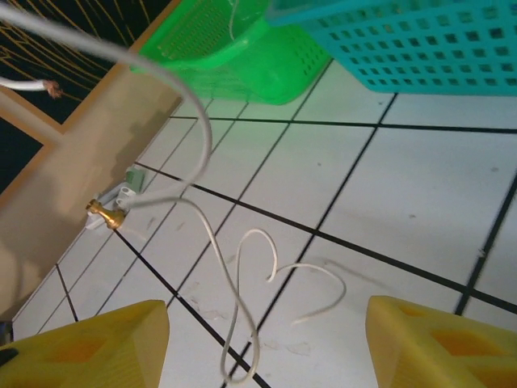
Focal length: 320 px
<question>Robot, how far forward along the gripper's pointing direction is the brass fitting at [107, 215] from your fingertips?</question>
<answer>11.9 inches</answer>
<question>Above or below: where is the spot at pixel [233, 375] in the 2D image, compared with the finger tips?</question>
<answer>below</answer>
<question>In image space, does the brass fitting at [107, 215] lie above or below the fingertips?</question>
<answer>above</answer>
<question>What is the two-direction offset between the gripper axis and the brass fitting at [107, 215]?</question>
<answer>left by 8.1 inches and down by 5.5 inches</answer>
